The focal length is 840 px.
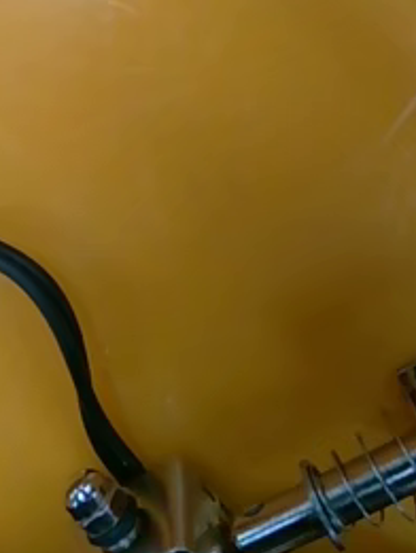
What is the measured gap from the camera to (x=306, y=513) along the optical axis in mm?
88

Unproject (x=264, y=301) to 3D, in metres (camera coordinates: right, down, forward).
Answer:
(0.006, 0.003, 0.090)

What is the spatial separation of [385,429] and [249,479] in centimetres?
1.6

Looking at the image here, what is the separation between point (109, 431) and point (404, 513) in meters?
0.036

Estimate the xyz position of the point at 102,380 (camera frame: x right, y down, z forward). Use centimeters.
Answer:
(-1.2, 1.1, 9.3)

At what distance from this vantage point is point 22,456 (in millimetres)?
96

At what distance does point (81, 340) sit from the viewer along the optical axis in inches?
3.54

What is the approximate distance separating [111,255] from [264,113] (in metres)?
0.022

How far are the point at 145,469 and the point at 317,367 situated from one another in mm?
23

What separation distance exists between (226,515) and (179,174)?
38mm

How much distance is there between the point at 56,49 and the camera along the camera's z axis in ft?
0.264

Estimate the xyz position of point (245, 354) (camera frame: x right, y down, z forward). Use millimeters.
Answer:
(4, 8, 92)

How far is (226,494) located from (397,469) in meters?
0.021

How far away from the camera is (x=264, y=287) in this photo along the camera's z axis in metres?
0.090

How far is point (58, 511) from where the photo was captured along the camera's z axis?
0.325ft

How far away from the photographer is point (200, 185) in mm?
86

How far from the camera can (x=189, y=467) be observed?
0.313 ft

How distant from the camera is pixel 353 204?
8.7 cm
